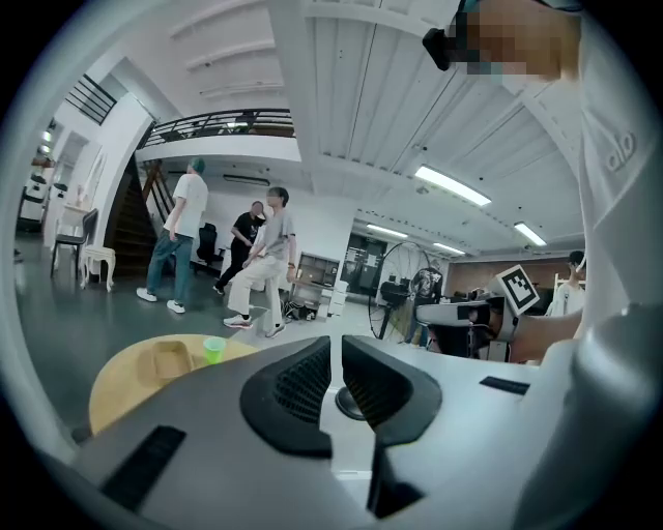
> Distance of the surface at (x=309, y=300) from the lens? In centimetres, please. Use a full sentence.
The surface at (x=309, y=300) appears at a camera distance of 355 centimetres.
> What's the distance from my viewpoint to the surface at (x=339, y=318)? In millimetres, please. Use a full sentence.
From the viewpoint of this photo, the surface at (x=339, y=318) is 3632 millimetres away.
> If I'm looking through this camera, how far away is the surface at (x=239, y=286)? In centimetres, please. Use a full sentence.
The range from the camera to the surface at (x=239, y=286) is 151 centimetres.
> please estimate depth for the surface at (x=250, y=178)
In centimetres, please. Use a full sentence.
The estimated depth of the surface at (x=250, y=178) from the camera is 299 centimetres.
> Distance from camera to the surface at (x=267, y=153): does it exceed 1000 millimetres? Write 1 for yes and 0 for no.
1
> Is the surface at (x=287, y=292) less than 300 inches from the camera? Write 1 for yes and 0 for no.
1
